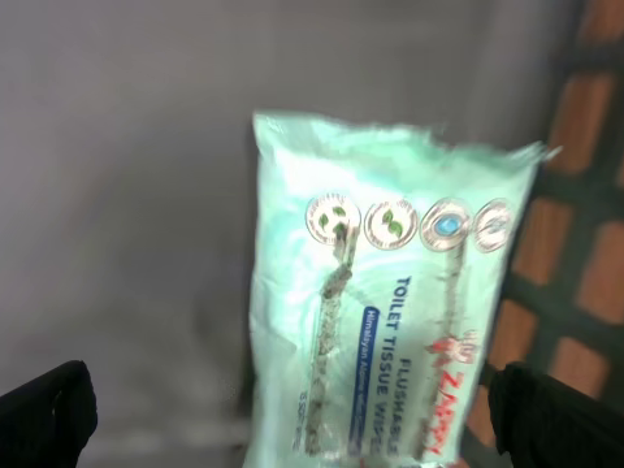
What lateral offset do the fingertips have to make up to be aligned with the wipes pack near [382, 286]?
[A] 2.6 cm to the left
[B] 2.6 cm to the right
B
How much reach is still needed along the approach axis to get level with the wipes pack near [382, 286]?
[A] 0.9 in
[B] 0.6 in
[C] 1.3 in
C
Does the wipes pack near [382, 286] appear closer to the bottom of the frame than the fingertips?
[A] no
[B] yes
A
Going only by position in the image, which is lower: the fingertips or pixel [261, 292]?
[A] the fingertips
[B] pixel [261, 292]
A
